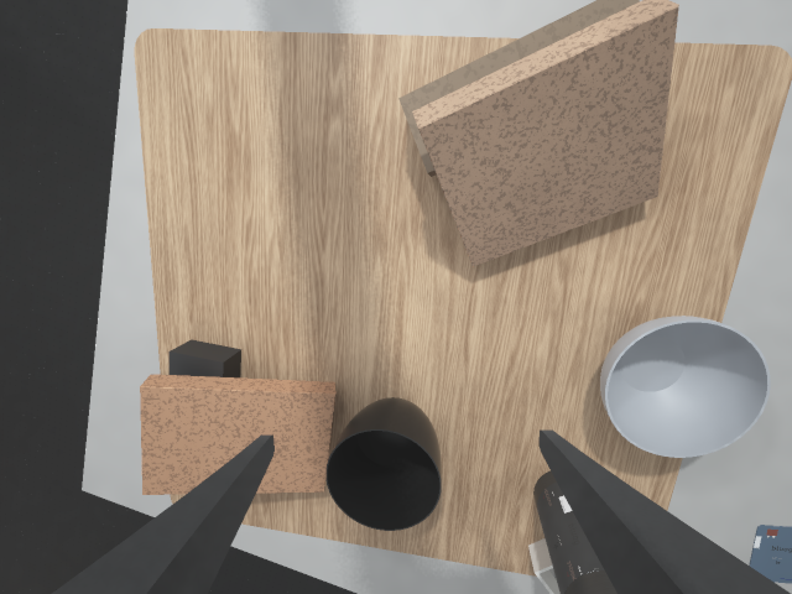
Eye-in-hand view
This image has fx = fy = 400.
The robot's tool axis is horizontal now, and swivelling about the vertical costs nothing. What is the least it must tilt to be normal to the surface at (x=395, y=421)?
2 deg.
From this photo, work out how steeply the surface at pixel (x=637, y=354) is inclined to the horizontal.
0 deg.
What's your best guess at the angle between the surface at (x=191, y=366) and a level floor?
0 deg.
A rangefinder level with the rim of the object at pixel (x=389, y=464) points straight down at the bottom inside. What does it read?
5.8cm.
